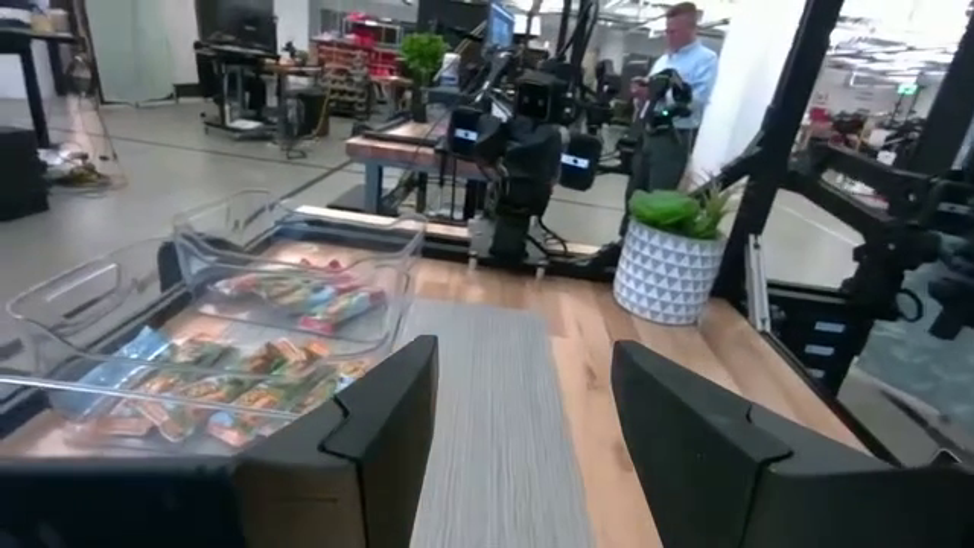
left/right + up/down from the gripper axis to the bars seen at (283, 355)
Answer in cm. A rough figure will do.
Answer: 21 centimetres to the left and 17 centimetres down
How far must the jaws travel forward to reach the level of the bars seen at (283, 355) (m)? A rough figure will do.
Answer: about 0.31 metres
